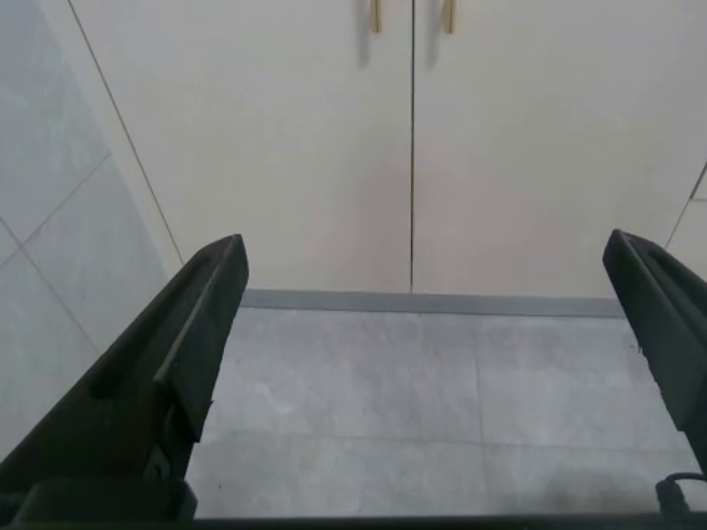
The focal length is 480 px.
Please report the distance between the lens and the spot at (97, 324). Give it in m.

Somewhere near 0.705 meters.

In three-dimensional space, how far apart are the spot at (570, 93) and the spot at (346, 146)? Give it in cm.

Estimated: 30.7 centimeters.

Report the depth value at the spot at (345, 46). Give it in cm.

Depth: 58.9 centimeters.

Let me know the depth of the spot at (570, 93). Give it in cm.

It's roughly 59.3 centimeters from the lens.

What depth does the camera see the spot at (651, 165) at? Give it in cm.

It's 64.8 centimeters away.

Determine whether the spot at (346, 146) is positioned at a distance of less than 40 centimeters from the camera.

No.

